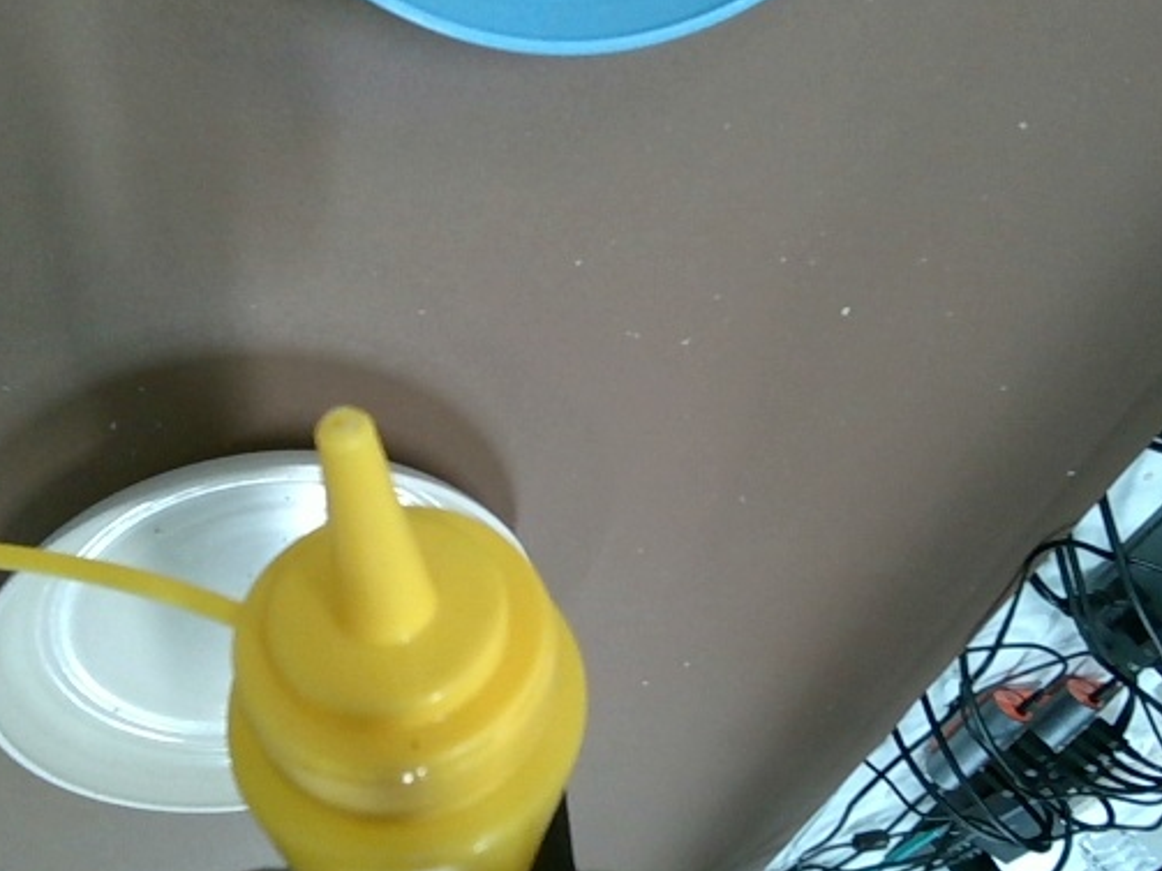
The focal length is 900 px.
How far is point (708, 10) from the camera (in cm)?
21.6
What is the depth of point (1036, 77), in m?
0.285
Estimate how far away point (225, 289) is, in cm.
24.8
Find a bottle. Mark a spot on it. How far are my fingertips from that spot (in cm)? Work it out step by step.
Where the fingertips would meet: at (452, 837), depth ~ 16.4 cm
Bottle: at (403, 685), depth ~ 9.9 cm
Forward = object depth - fingertip depth = 9.9 - 16.4 = -6.5 cm
Right of the fingertips ~ -0.1 cm
Down from the fingertips ~ -4.1 cm
Total distance = sqrt(forward**2 + right**2 + down**2) = sqrt((-6.5)**2 + (-0.1)**2 + (-4.1)**2) = 7.7 cm
